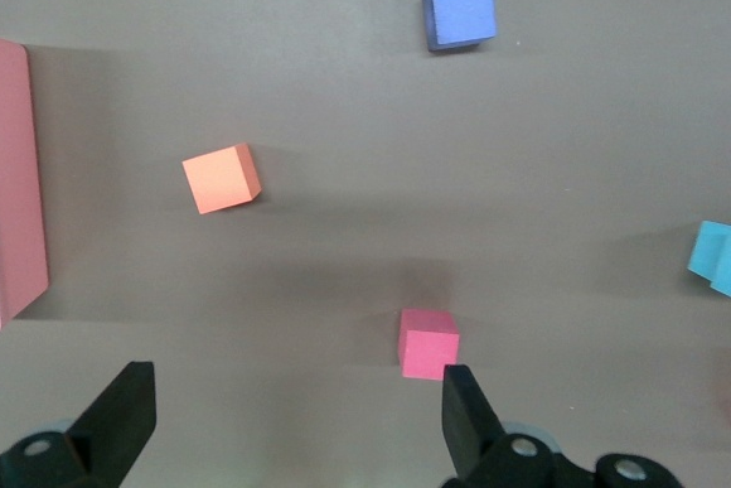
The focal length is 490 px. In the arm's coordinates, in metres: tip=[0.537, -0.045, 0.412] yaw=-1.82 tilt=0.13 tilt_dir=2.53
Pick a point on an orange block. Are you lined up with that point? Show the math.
Orange block: at (222, 178)
Where the gripper would land: (339, 168)
Gap right in the picture ≈ -0.122 m
Gap up in the picture ≈ 0.001 m
Picture right, in the arm's axes = (cos(yaw), sin(yaw)) = (cos(-1.82), sin(-1.82)) = (-0.247, -0.969)
Picture up, in the arm's axes = (-sin(yaw), cos(yaw)) = (0.969, -0.247)
Move = gap right · picture right + gap up · picture up = -0.122 · (-0.247, -0.969) + 0.001 · (0.969, -0.247) = (0.031, 0.118) m
New position = tip + move = (0.537, -0.045) + (0.031, 0.118) = (0.568, 0.073) m
Distance to move = √(0.031² + 0.118²) = 0.122 m
Lined up (within 0.02 m)? 0.122 ≥ 0.02, so no
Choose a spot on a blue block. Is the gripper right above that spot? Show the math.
Blue block: at (458, 8)
Where the gripper would land: (339, 168)
Gap right in the picture ≈ 0.121 m
Gap up in the picture ≈ 0.167 m
Picture right, in the arm's axes = (cos(yaw), sin(yaw)) = (cos(-1.82), sin(-1.82)) = (-0.247, -0.969)
Picture up, in the arm's axes = (-sin(yaw), cos(yaw)) = (0.969, -0.247)
Move = gap right · picture right + gap up · picture up = 0.121 · (-0.247, -0.969) + 0.167 · (0.969, -0.247) = (0.132, -0.158) m
New position = tip + move = (0.537, -0.045) + (0.132, -0.158) = (0.669, -0.203) m
Distance to move = √(0.132² + (-0.158)²) = 0.206 m
Lined up (within 0.02 m)? 0.206 ≥ 0.02, so no
